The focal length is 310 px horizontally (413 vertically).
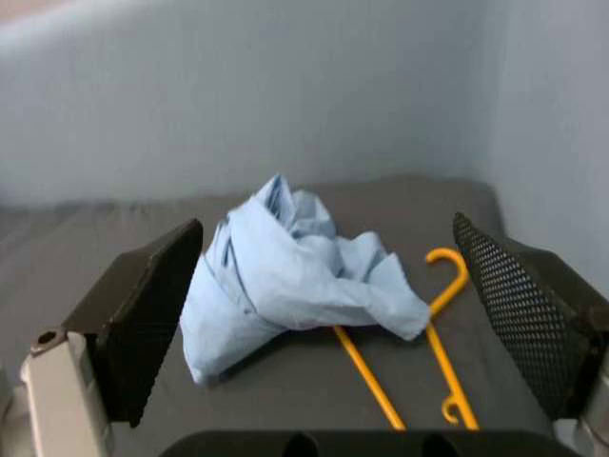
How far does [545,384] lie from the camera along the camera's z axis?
0.259ft

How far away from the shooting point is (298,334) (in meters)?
0.45

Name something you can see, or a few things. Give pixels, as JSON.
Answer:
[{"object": "hanger", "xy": [439, 349]}, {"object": "shirt", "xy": [286, 275]}]

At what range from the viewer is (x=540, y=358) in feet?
0.26

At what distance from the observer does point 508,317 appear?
0.09 meters
